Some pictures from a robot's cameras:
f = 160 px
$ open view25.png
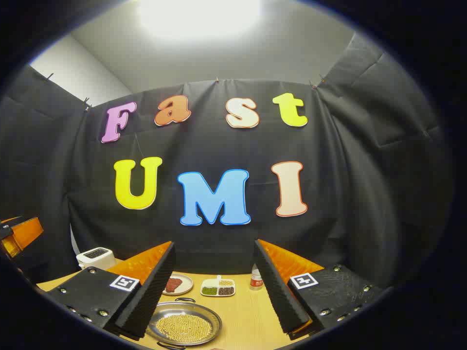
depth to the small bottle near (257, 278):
53.3 centimetres
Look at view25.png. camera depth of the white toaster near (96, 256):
40.8 centimetres
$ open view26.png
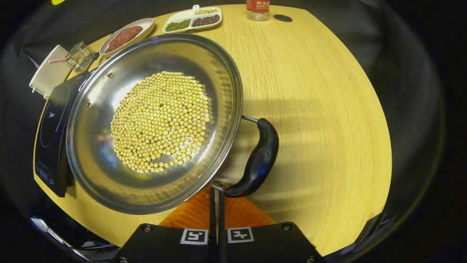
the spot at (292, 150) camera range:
19.4 centimetres
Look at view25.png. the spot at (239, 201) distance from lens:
71.5 centimetres
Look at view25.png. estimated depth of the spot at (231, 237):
70.1 centimetres
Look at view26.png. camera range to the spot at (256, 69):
24.3 centimetres
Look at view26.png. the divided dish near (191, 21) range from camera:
29.4 centimetres
